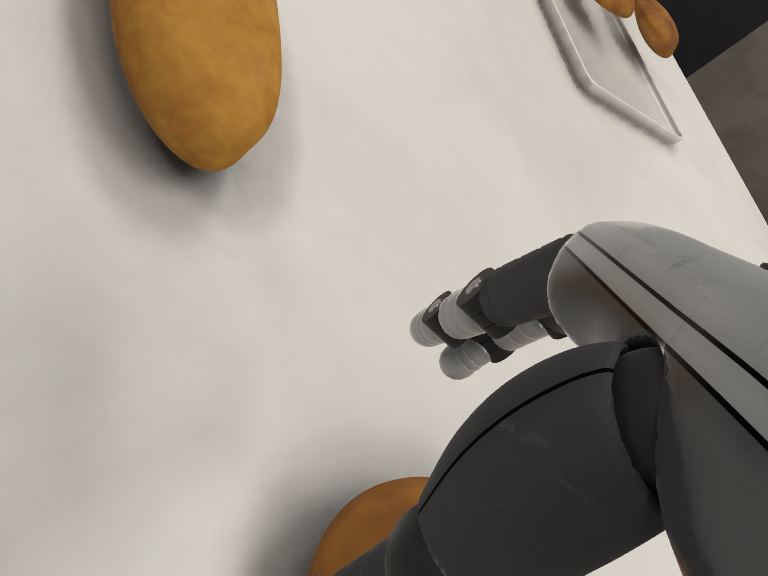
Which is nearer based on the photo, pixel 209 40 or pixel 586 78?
pixel 209 40

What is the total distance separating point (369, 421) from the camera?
30.4 cm

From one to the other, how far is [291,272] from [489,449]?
241 mm

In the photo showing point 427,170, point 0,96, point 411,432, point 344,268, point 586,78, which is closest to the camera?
point 0,96

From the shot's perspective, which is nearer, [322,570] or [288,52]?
[322,570]

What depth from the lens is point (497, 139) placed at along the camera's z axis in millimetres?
555

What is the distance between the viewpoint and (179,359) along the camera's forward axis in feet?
0.83

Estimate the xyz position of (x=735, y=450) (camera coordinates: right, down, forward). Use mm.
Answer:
(37, 17, 60)

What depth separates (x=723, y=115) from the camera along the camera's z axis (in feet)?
6.06

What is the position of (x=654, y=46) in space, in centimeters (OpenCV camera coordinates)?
(46.5, -41.5, 98.6)

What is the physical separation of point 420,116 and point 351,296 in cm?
21.4

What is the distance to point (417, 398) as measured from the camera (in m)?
0.33

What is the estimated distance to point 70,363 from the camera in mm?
224

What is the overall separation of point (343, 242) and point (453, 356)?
16.0 centimetres

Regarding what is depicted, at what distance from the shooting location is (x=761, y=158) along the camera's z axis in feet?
5.74

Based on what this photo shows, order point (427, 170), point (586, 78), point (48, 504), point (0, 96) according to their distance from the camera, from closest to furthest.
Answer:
1. point (48, 504)
2. point (0, 96)
3. point (427, 170)
4. point (586, 78)

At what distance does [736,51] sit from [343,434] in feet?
6.90

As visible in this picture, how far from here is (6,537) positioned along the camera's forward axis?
188mm

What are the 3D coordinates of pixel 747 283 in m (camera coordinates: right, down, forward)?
(0.051, -0.001, 0.080)

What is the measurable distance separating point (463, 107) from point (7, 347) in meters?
0.44

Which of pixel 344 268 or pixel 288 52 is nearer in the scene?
pixel 344 268

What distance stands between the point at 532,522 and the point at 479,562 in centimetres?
1.2

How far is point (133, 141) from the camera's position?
290 millimetres
